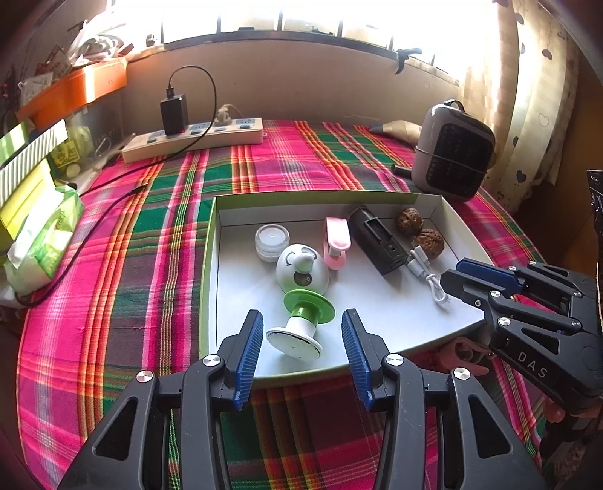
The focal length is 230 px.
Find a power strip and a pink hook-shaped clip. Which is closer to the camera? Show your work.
Power strip: pixel (241, 131), depth ≈ 32.0 cm
Pink hook-shaped clip: pixel (338, 240), depth ≈ 17.4 cm
Depths: 17.4 < 32.0
Answer: pink hook-shaped clip
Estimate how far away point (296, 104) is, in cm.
46.9
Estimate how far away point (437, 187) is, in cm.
27.5
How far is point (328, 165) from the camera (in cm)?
30.8
